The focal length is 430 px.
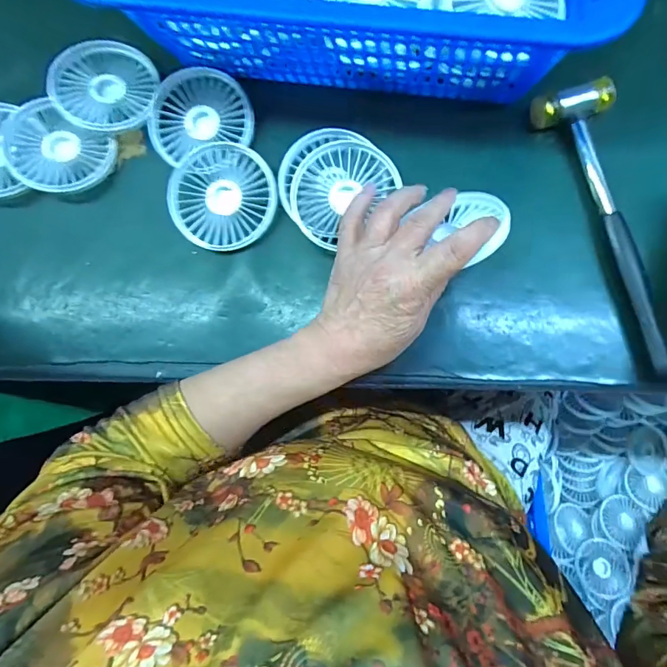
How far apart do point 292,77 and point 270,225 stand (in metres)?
0.13

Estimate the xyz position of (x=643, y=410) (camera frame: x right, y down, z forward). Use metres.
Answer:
(0.512, 0.129, 0.667)

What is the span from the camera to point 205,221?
0.38 metres

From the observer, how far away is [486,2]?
301 millimetres

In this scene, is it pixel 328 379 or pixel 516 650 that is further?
pixel 328 379

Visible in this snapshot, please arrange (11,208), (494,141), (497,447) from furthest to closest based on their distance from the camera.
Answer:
(497,447) > (11,208) > (494,141)

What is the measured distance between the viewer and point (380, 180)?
356 mm

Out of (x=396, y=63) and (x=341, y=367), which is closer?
(x=341, y=367)

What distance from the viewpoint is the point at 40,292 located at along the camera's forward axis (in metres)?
0.40

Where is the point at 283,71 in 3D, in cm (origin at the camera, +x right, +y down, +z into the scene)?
(-4.1, -22.1, 37.0)

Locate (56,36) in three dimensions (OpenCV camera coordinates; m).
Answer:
(-0.268, -0.288, 0.440)

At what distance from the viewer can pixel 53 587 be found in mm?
179

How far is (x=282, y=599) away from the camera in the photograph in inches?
7.22

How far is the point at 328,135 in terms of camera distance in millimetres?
365

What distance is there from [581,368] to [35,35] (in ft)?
1.91

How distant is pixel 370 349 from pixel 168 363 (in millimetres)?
191

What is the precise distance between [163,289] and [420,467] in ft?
0.88

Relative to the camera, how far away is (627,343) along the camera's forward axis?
32.3cm

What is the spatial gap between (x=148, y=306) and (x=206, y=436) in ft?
0.47

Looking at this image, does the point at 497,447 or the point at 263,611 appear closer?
the point at 263,611

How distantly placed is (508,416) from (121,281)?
439 mm

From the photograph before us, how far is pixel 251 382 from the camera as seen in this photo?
30.1cm

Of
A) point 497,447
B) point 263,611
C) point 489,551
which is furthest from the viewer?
point 497,447
